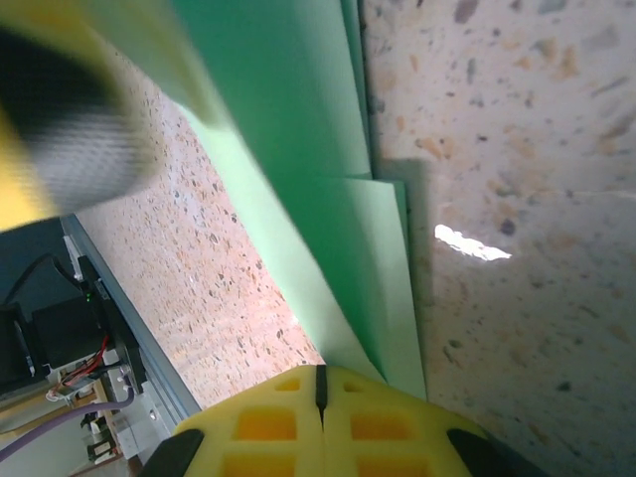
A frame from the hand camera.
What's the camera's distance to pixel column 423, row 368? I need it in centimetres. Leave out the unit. 7.0
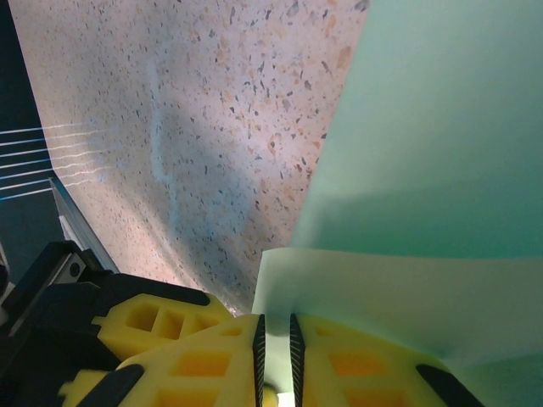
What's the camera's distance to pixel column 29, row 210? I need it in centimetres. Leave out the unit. 59.1
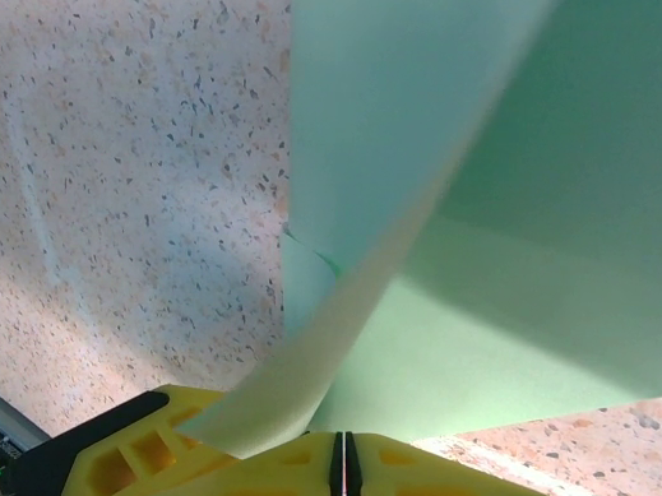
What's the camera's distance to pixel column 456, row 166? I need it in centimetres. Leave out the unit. 10.3
